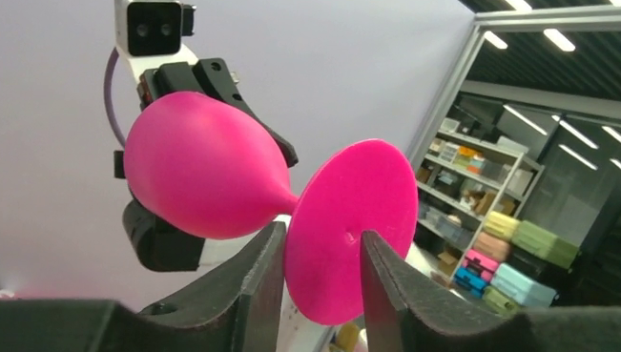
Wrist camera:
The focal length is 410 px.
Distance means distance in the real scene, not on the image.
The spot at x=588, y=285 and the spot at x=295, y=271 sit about 4798 millimeters from each other.
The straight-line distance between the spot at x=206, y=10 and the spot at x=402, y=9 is 389 millimeters.
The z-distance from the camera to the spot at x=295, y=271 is 150 millimeters.
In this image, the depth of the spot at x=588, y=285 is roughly 3938 millimeters.
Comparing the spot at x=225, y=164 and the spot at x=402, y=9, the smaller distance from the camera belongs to the spot at x=225, y=164.
